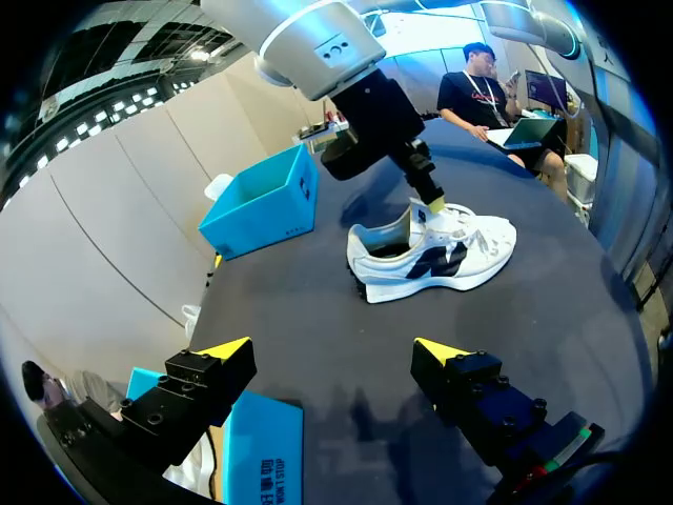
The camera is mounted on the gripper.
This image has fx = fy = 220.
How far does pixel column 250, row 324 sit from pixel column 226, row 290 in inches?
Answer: 6.4 in.
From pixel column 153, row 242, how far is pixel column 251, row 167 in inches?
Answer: 50.7 in.
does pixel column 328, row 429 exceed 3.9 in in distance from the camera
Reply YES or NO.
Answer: YES.
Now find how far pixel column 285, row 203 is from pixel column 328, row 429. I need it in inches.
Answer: 18.0 in.
